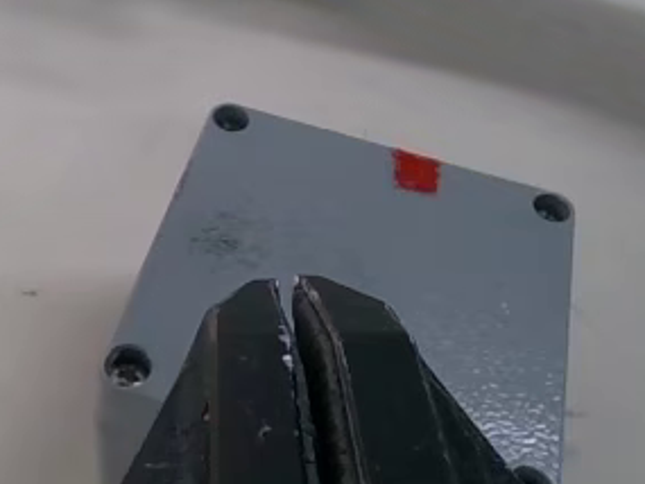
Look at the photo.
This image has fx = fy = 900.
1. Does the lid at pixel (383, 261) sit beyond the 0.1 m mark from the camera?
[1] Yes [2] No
1
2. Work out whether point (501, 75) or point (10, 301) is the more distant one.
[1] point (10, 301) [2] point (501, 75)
2
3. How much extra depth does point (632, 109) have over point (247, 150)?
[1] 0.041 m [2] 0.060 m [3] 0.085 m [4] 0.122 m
4
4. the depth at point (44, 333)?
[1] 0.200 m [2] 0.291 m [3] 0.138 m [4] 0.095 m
1
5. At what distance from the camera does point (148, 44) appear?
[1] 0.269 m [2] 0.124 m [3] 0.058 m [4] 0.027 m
1
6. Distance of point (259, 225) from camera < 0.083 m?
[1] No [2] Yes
1
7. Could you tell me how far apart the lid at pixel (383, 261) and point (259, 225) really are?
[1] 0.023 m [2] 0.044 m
1
